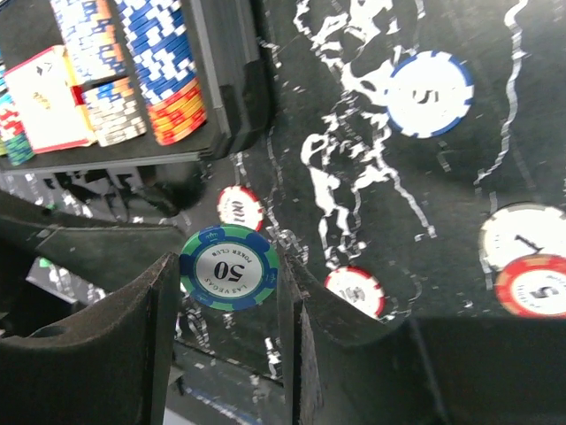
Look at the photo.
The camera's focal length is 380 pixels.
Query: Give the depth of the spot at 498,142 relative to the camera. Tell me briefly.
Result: The spot at 498,142 appears at a camera distance of 185 mm.
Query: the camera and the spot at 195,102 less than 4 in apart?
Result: no
